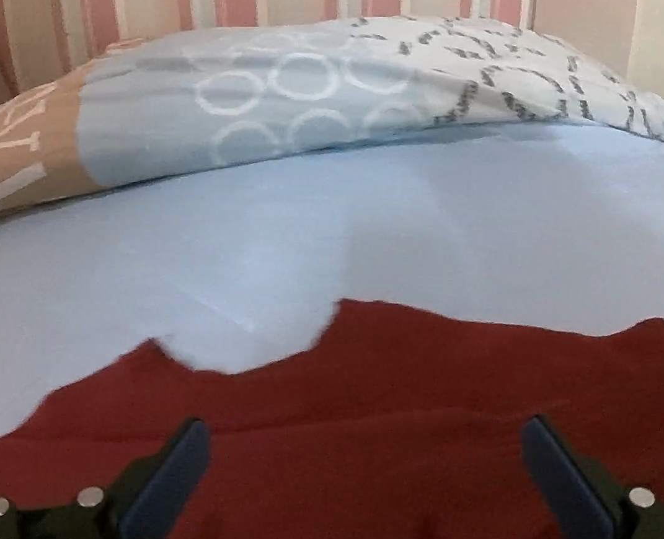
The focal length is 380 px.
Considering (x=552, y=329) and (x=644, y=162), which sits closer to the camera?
(x=552, y=329)

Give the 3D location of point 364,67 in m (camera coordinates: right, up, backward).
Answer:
(0.039, 0.282, -0.479)

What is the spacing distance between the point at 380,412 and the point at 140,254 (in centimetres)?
29.0

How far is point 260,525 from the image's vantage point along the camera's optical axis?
5.93 inches

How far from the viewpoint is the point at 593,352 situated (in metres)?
0.217

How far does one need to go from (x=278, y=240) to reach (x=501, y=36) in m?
0.745

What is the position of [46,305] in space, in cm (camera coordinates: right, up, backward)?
(-29.5, -2.8, -31.1)

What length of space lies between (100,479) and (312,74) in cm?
50.1

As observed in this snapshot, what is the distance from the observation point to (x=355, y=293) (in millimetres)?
291

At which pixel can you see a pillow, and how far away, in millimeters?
[302,90], 469 millimeters

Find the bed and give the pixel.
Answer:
[364,220]

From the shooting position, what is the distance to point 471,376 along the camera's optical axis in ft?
0.698

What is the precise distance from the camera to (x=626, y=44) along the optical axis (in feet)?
2.525

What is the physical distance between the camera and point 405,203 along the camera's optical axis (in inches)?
15.34

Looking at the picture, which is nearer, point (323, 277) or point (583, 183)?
point (323, 277)

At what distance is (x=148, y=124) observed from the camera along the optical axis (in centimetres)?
45.0

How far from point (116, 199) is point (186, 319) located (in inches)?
11.71

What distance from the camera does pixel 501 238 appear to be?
33.5 centimetres

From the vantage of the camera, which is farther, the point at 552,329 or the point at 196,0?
the point at 196,0
